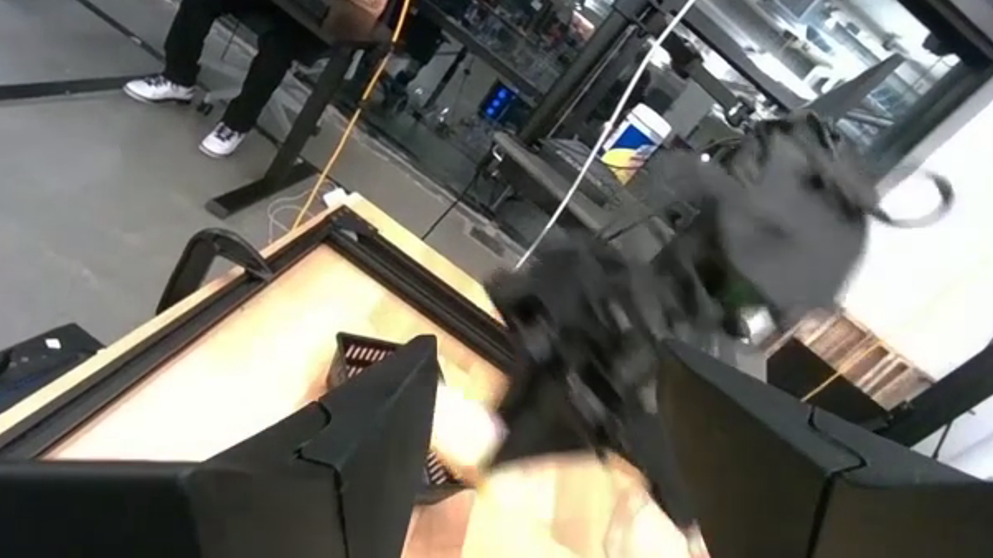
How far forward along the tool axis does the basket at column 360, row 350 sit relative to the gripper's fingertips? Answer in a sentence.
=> Only counting the approach direction, the basket at column 360, row 350 is forward of the fingertip plane by 36.3 cm.
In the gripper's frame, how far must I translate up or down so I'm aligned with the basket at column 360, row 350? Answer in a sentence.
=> The gripper's vertical error to the basket at column 360, row 350, expressed in its own frame, is 19.9 cm down.
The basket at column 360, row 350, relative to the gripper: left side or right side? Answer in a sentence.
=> With the gripper as reference, the basket at column 360, row 350 sits to the left.
